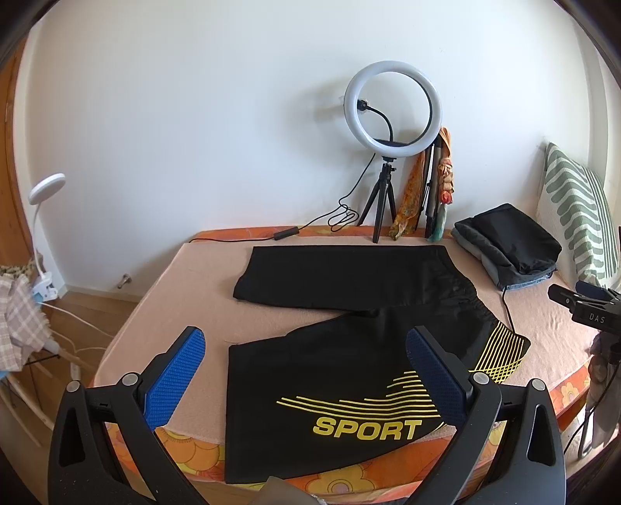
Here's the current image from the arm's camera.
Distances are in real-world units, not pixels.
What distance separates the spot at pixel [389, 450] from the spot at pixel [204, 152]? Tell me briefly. Estimated: 77.5 cm.
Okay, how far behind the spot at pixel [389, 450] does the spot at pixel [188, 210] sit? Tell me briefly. 52.1 cm farther.
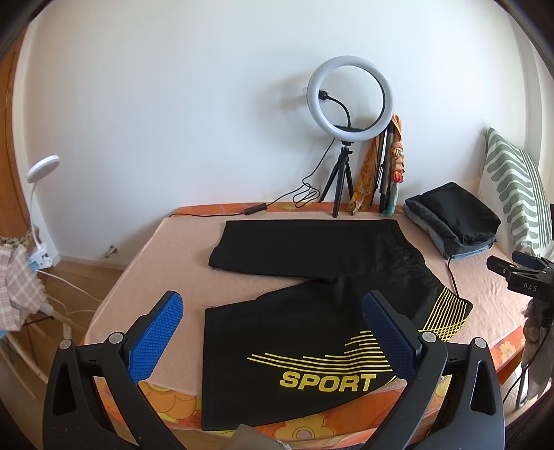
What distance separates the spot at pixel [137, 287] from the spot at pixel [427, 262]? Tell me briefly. Estimated: 66.5 cm.
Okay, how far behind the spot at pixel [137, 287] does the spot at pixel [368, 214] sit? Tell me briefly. 24.5 cm farther.
